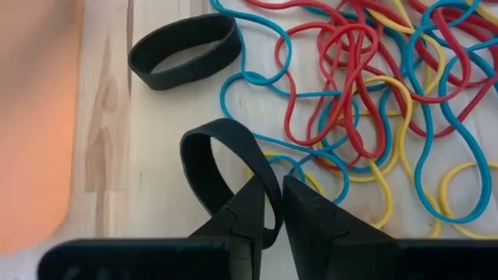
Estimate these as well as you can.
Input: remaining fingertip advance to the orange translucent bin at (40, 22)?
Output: Around 6.3 centimeters
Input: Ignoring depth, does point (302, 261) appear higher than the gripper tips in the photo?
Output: No
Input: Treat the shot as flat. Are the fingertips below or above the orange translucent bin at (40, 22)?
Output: Below
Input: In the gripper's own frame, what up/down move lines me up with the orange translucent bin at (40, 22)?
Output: 7.1 centimeters up
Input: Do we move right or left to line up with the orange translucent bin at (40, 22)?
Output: Left
